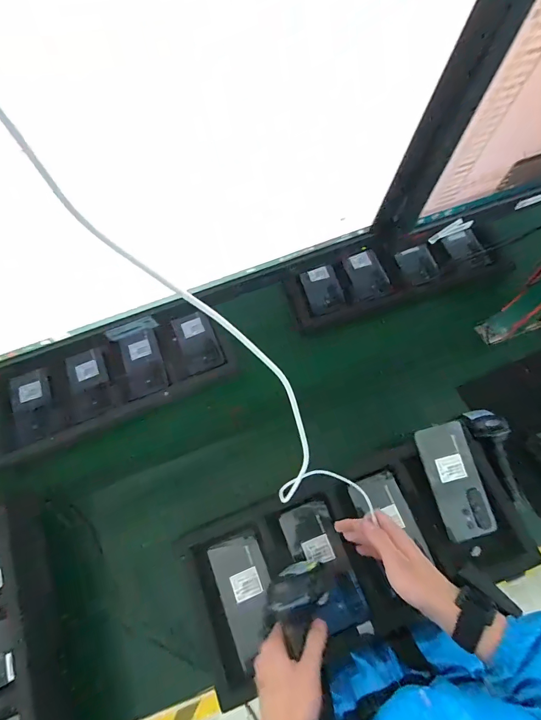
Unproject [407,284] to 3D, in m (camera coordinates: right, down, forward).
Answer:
(0.303, -0.166, 0.819)

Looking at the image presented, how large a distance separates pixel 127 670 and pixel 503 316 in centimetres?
90.6

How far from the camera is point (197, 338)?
784 millimetres

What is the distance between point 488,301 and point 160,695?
90.0 cm

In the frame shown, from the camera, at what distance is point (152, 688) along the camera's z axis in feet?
1.899

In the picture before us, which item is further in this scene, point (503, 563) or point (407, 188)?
point (503, 563)

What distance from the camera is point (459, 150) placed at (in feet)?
0.797

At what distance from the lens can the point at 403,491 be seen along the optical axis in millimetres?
583

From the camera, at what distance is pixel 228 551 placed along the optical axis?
564mm

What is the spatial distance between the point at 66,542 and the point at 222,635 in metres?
0.284

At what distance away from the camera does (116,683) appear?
1.852ft

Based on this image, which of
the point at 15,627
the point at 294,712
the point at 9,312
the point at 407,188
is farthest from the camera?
the point at 15,627

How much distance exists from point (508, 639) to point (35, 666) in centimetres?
57.7

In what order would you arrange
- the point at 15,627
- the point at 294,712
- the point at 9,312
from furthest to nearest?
1. the point at 15,627
2. the point at 294,712
3. the point at 9,312

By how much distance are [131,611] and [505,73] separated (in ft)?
2.576

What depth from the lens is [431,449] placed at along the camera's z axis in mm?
582

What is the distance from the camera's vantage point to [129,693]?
567mm

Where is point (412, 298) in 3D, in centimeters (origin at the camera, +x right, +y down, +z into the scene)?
(31.5, -13.6, 82.7)

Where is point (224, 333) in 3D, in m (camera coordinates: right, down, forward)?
(-0.096, -0.056, 0.779)

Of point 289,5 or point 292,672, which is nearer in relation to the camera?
point 289,5

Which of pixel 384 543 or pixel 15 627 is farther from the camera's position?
pixel 15 627

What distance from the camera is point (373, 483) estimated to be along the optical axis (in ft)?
1.932

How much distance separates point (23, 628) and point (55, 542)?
0.110 meters
